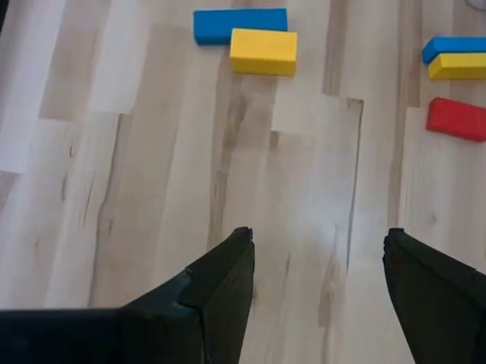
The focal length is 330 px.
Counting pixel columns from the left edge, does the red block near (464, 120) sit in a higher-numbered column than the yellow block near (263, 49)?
Yes
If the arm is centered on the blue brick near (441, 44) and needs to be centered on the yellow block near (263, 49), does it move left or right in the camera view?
Left
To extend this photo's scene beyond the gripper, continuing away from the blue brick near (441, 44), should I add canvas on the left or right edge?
Left
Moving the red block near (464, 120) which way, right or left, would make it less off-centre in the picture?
Left
